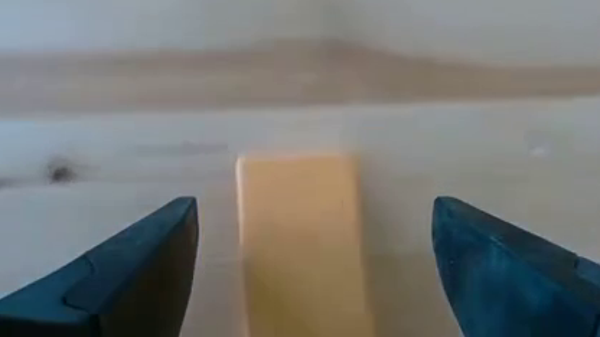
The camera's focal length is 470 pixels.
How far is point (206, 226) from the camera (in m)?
0.13
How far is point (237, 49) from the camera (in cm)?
15.1
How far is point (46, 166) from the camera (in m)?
0.14
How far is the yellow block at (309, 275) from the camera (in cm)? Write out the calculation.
True size: about 3.0 cm
Endpoints: (245, 280), (363, 272)
Size in pixels = sqrt((363 - 245)^2 + (280 - 272)^2) = 118 px
Depth = focal length * true size / size in pixels = 470 * 3.0 / 118 = 11.9 cm
